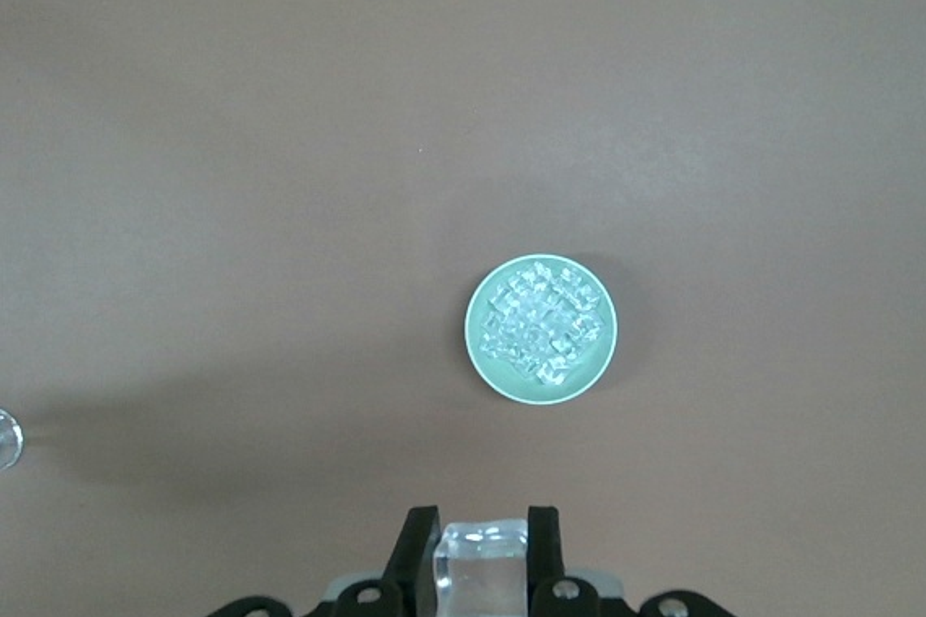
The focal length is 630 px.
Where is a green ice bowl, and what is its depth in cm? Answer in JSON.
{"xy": [543, 327], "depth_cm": 58.2}
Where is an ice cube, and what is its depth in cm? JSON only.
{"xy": [486, 582], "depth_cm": 14.0}
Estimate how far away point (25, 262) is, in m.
0.611
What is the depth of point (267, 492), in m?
0.633
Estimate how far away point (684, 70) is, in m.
0.578
